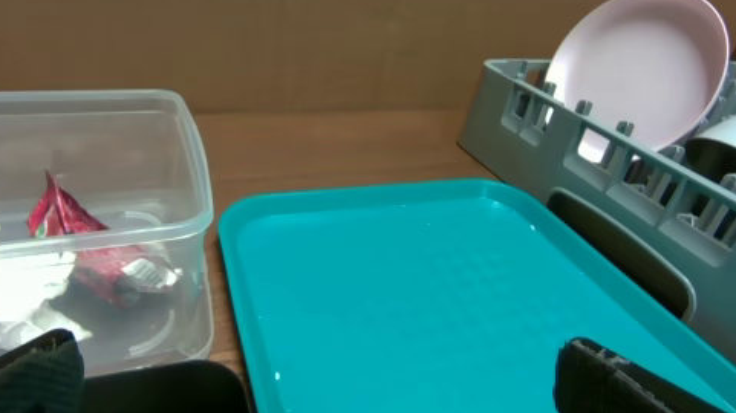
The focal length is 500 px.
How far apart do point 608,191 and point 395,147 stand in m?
0.231

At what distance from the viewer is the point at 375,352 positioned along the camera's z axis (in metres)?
0.321

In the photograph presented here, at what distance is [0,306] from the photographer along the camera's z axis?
25.0cm

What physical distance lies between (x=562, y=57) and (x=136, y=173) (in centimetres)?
48.4

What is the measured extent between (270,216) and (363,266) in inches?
3.72

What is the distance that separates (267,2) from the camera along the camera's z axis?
0.547 metres

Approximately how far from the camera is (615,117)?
21.52 inches

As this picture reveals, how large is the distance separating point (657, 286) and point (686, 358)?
0.063 meters

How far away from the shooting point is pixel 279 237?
401 mm

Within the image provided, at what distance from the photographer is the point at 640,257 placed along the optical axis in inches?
16.49

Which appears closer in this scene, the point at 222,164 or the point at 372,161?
the point at 222,164

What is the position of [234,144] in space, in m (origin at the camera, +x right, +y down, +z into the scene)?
(-0.147, -0.068, 0.533)

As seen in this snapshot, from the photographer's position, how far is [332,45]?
0.606 metres

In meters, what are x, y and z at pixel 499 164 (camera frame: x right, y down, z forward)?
(0.143, -0.047, 0.561)

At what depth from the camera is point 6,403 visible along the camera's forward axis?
70 millimetres

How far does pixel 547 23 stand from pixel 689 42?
24.6cm

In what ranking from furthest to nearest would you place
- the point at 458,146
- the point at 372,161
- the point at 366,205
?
the point at 458,146
the point at 372,161
the point at 366,205

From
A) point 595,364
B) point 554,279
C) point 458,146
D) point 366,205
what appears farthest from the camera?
point 458,146

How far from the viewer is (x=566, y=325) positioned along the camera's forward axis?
1.224 ft

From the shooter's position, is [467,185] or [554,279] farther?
[467,185]

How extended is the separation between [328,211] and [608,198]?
0.242 m

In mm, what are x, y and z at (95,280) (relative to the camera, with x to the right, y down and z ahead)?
(-145, 40, 253)

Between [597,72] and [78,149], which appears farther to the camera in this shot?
[597,72]
